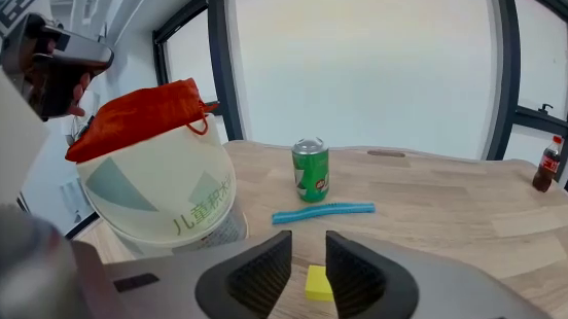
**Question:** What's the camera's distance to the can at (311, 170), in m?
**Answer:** 0.258 metres.

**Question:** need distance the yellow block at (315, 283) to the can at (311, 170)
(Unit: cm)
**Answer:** 16.4 centimetres.

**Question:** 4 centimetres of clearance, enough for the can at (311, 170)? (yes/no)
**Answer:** No.

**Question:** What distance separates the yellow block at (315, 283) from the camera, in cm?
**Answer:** 13.5 centimetres.

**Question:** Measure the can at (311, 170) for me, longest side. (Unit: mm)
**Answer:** 118 millimetres.

